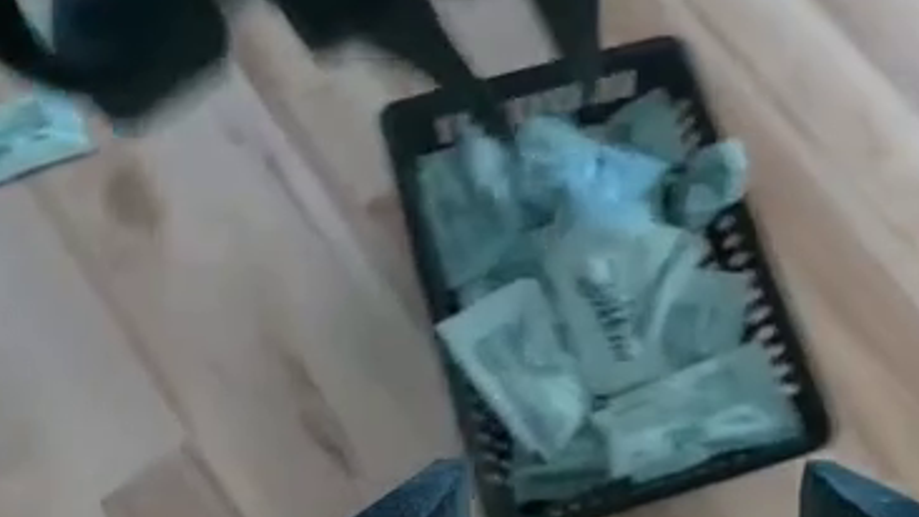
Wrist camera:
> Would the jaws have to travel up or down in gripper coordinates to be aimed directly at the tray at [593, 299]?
down
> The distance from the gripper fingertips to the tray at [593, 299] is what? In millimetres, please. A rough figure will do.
171 millimetres
